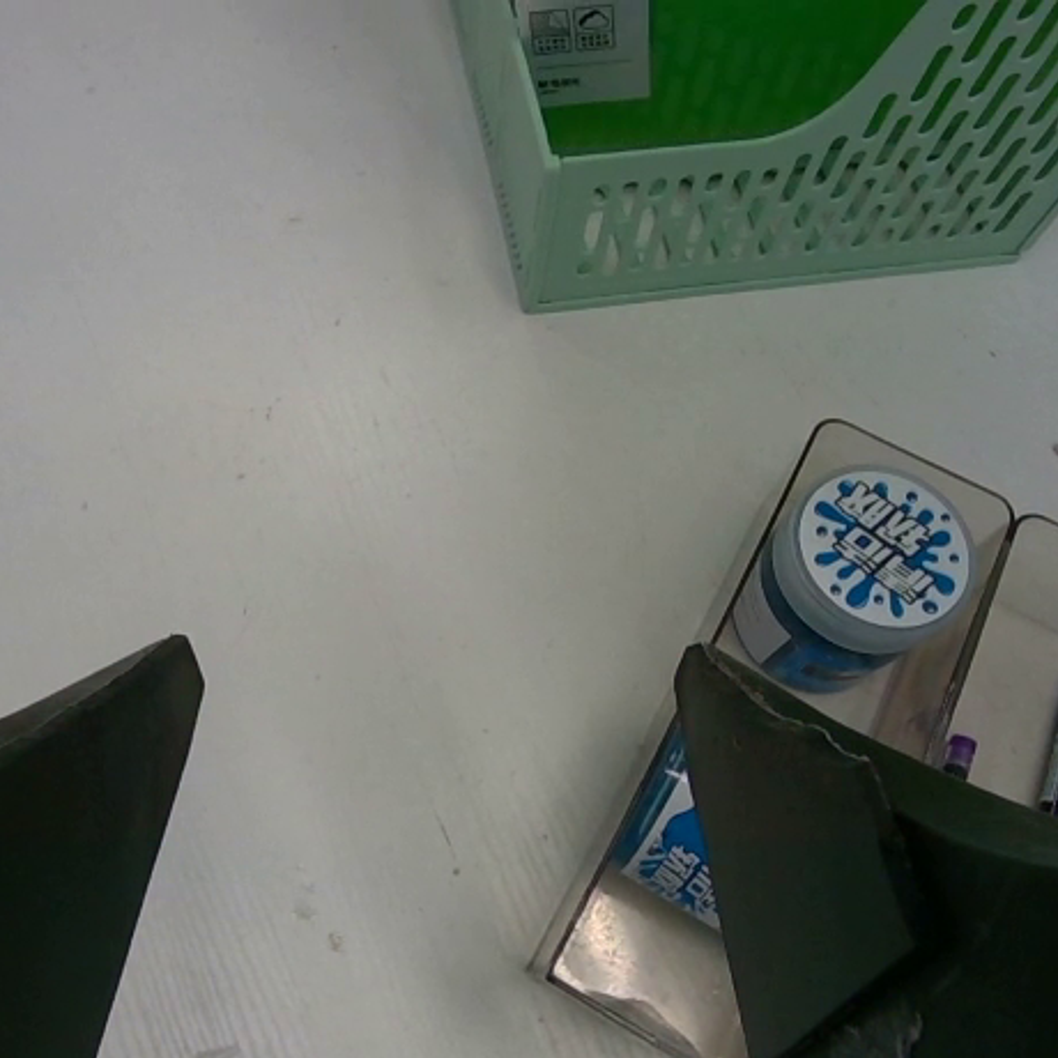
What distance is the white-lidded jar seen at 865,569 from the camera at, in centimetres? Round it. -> ~30 cm.
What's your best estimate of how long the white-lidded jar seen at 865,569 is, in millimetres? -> ~88 mm.
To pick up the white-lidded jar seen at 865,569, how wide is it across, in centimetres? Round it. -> ~6 cm.
